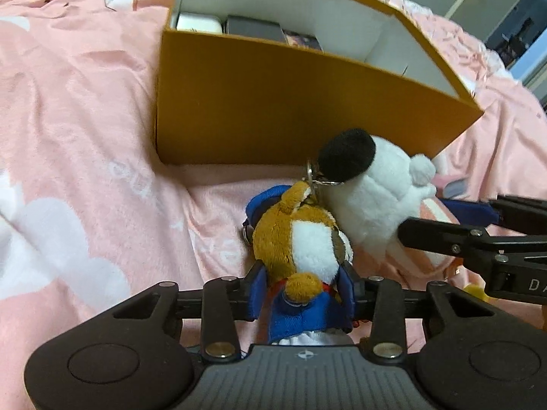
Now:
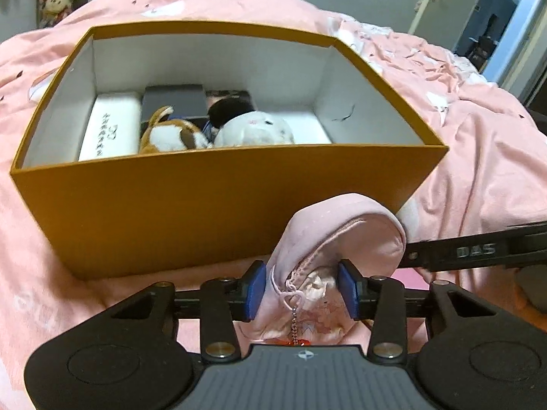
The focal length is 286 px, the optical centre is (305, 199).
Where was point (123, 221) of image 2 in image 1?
[242, 107]
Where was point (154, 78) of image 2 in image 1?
[236, 9]
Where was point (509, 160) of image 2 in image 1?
[523, 145]
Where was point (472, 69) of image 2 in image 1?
[500, 64]
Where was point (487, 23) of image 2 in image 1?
[522, 25]
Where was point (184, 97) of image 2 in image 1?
[264, 29]
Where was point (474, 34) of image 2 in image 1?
[507, 33]
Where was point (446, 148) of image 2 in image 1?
[479, 111]
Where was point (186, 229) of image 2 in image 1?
[288, 126]
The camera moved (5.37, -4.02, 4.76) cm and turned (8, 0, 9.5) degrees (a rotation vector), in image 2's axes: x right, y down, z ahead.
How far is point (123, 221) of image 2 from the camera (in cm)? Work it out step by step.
Same point in image 1: (242, 107)
Lens distortion: too large to triangulate
Depth ~ 13.7 cm
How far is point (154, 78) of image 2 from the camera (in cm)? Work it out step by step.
Same point in image 1: (236, 9)
Lens distortion: too large to triangulate
Depth ~ 27.5 cm
